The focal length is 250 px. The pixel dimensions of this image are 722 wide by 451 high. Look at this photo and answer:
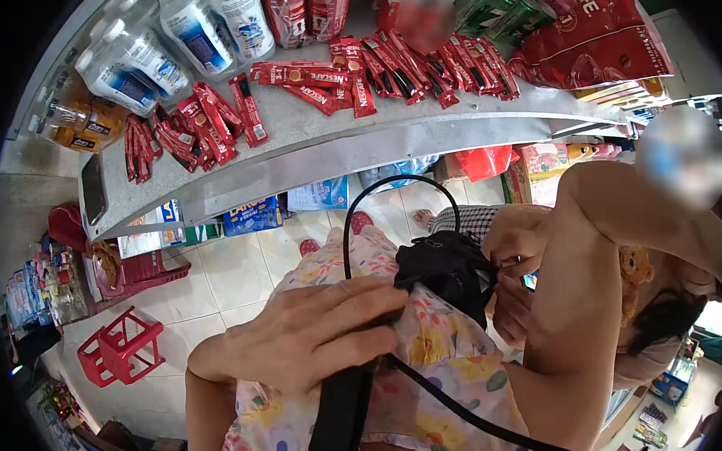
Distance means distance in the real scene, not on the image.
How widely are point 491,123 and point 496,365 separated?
3.082ft

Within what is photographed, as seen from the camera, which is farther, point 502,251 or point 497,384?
point 502,251

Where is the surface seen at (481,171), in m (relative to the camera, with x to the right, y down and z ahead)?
(0.514, -0.239, 0.966)

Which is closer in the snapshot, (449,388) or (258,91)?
(449,388)

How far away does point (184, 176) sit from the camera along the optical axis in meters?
0.318

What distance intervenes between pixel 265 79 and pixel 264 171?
1.493 feet

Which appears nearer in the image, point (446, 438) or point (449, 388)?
point (446, 438)

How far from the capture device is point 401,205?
1.347 metres

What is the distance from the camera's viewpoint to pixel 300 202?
106.5 cm

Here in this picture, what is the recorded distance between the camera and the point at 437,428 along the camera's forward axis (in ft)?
0.377

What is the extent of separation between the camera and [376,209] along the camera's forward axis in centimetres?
129.3

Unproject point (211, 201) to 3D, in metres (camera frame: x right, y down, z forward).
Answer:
(-0.490, -0.087, 0.710)

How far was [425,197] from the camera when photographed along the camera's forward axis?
1.390 metres

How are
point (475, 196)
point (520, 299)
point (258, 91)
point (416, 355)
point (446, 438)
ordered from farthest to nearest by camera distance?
point (475, 196), point (258, 91), point (520, 299), point (416, 355), point (446, 438)

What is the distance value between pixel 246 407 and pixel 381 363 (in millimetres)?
130

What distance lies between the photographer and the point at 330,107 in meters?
0.335

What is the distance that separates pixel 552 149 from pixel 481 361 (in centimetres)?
158.0

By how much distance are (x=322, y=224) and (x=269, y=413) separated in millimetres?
1174

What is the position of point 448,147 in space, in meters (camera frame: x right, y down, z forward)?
(0.305, -0.279, 0.809)

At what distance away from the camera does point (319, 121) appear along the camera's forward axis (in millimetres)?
343

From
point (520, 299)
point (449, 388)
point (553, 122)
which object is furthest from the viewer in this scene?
point (553, 122)

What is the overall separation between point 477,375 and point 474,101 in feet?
1.367

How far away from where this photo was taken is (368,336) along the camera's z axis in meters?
0.125
